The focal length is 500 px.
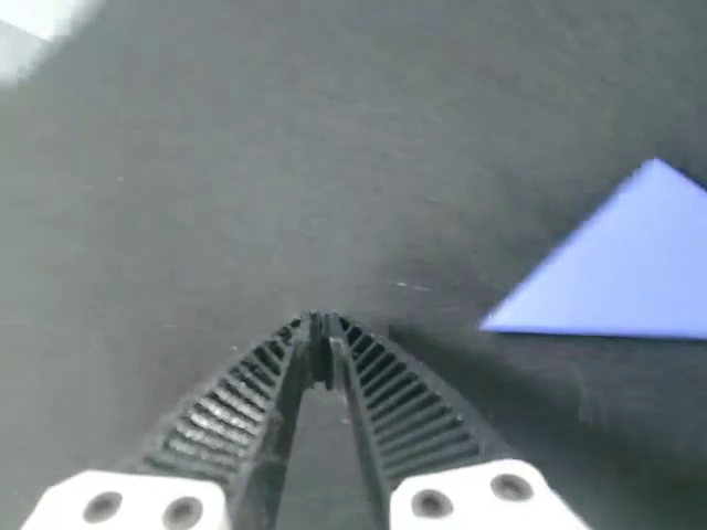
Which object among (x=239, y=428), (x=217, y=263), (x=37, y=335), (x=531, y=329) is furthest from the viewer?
(x=37, y=335)

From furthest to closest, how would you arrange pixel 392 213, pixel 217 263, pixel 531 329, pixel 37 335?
1. pixel 37 335
2. pixel 217 263
3. pixel 392 213
4. pixel 531 329

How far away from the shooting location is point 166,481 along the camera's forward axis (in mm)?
75

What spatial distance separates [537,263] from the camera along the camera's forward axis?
0.400 ft

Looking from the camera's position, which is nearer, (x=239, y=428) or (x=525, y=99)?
(x=239, y=428)

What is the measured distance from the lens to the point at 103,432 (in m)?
0.202

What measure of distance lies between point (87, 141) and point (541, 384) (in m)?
0.203

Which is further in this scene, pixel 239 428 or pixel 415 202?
pixel 415 202

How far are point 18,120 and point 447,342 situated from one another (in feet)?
0.783

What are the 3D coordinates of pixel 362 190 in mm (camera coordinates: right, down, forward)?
(5, -20, 148)

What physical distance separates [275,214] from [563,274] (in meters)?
0.090

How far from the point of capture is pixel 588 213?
0.384ft

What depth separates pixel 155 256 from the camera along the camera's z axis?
0.193m

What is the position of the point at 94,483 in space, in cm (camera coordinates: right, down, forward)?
(-3.8, 3.4, 7.5)

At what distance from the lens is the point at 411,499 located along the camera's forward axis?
74 mm

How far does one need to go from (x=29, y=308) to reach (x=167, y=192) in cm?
10.2

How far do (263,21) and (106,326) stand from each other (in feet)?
0.437

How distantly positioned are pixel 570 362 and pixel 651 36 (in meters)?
0.076

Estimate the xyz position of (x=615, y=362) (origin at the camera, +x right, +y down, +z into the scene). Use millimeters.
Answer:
(60, 24, 113)

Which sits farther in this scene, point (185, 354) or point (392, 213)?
point (185, 354)

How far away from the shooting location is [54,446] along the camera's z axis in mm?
217

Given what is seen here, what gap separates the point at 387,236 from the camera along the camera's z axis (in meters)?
0.143

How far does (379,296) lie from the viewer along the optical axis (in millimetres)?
144
